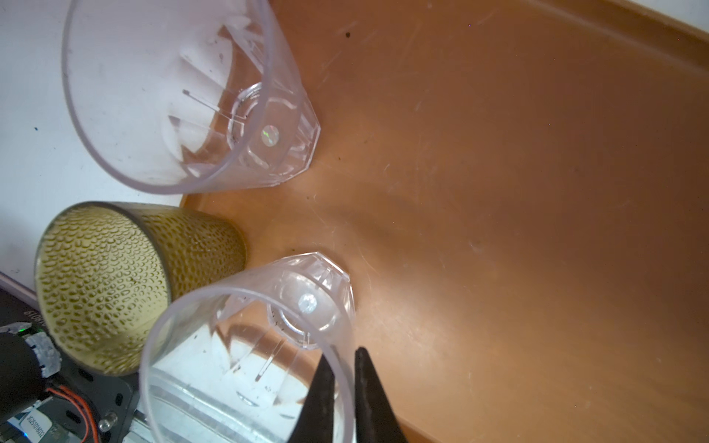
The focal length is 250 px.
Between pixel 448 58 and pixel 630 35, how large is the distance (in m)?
0.094

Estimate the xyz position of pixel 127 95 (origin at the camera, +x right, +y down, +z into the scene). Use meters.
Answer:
(-0.094, -0.052, 0.110)

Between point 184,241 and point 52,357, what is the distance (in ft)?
0.692

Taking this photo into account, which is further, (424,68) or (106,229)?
(424,68)

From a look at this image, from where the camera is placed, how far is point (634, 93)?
0.453 ft

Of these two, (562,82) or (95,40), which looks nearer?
(95,40)

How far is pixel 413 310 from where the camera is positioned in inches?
6.52

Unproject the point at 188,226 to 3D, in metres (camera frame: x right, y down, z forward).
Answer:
(-0.078, 0.003, 0.128)

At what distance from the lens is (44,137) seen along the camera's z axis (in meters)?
0.207

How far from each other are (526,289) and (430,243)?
0.208 feet

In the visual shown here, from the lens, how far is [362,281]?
0.555 ft

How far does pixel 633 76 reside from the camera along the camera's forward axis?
0.137m

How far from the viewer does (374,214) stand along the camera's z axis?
16.4 centimetres

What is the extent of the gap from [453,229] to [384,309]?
67 millimetres

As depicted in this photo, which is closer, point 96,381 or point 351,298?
point 351,298

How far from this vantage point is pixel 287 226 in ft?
0.572

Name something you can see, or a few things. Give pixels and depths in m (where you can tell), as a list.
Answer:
- clear faceted tumbler [245, 344]
- dimpled olive tumbler [103, 284]: 0.138 m
- smooth orange-brown tray [498, 192]: 0.152 m

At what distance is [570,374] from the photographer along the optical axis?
15.4cm
